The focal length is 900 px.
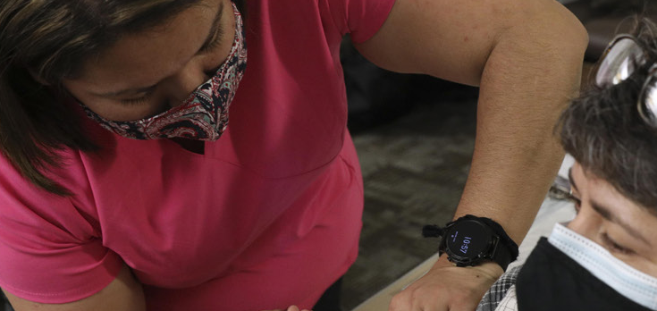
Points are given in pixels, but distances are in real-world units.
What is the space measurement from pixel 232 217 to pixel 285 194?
86 millimetres

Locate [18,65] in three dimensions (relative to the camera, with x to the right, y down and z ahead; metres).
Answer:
(-0.32, -0.09, 0.99)

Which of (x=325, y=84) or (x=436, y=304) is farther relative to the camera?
(x=325, y=84)

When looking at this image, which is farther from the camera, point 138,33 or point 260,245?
point 260,245

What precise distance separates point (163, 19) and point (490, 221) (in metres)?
0.48

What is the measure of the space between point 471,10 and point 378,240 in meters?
2.12

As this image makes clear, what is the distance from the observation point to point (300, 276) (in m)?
1.36

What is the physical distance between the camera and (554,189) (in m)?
1.70

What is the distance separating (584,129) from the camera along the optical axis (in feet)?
2.77

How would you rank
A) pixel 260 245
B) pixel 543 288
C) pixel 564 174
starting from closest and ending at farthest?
pixel 543 288, pixel 260 245, pixel 564 174

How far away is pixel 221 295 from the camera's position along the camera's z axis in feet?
4.31

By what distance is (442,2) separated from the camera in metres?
1.19

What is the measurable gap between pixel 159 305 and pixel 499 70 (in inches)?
23.1

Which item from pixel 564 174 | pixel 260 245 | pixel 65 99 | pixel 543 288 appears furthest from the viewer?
pixel 564 174

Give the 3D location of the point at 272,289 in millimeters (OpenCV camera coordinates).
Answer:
(-82, 196, 1329)

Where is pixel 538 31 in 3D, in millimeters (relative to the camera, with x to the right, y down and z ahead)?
(282, -166, 1203)

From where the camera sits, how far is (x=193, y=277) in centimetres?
125

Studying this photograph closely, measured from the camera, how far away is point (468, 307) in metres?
1.04

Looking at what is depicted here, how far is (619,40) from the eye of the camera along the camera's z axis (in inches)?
34.4

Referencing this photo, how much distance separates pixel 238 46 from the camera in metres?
1.06

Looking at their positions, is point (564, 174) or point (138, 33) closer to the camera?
point (138, 33)

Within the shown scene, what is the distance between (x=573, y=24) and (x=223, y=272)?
0.60 metres

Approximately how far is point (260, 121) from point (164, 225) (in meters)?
0.18
